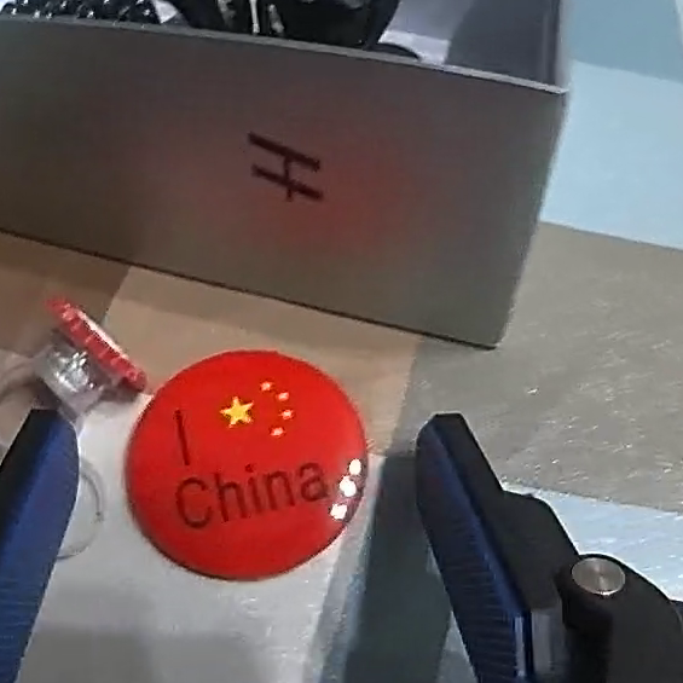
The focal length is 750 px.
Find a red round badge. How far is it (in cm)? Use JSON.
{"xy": [247, 450], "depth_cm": 12.6}
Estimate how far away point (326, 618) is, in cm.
11.2
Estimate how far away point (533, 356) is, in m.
0.138
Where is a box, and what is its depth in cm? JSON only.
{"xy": [354, 183], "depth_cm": 11.8}
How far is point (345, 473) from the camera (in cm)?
12.2
